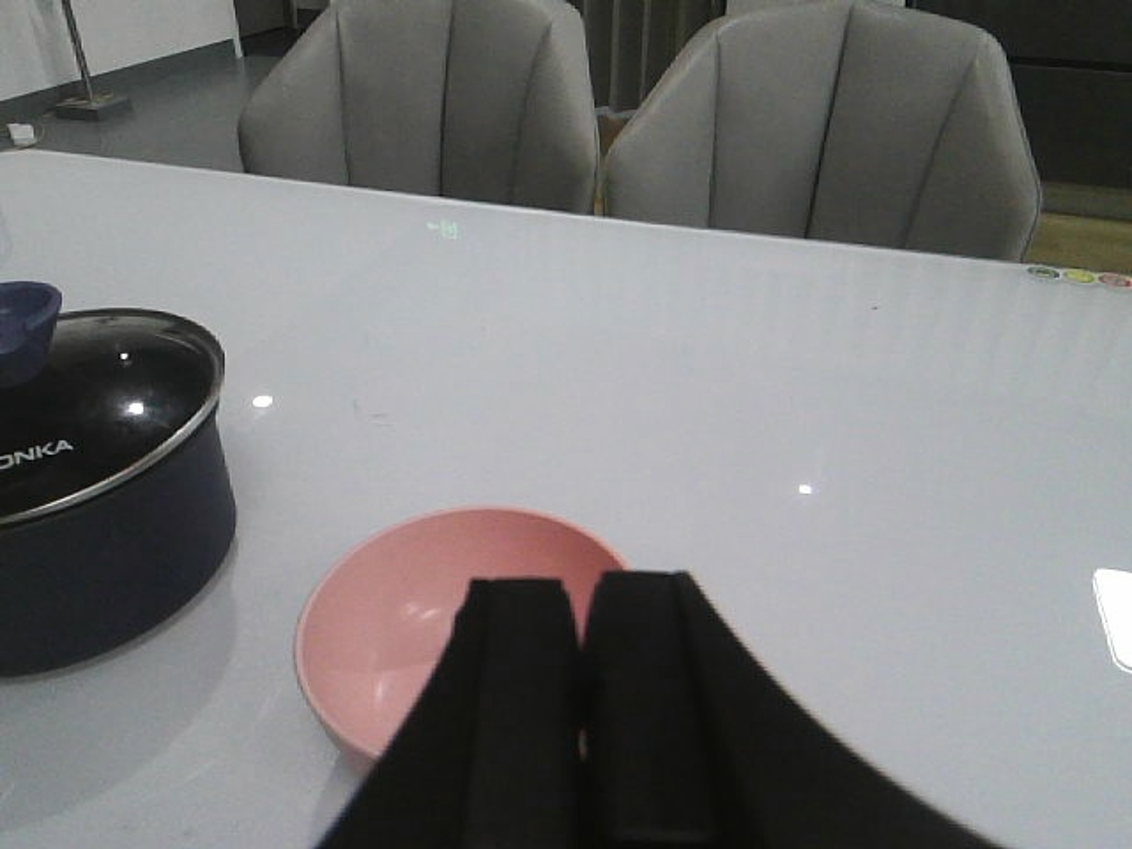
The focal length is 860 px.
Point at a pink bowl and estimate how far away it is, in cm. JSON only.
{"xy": [375, 623], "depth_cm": 37.2}
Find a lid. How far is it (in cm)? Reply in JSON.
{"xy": [128, 381], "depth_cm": 40.7}
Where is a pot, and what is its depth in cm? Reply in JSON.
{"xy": [115, 490], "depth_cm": 35.5}
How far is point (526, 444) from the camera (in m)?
0.53
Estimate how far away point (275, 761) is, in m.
0.35
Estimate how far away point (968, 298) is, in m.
0.71
